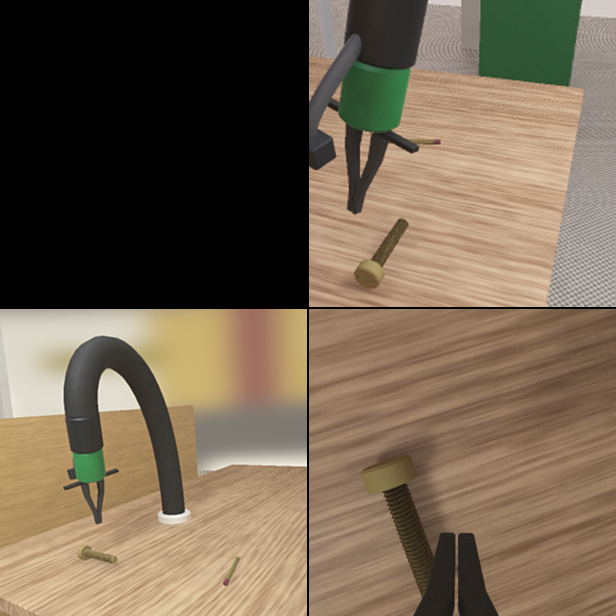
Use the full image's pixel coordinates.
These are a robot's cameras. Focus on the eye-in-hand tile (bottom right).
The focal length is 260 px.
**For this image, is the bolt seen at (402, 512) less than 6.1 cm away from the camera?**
No

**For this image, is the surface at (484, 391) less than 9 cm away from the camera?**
No

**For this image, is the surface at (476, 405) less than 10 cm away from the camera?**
No

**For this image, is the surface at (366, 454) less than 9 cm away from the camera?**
No

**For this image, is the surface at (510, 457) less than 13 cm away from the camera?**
No

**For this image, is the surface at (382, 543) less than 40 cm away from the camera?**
Yes

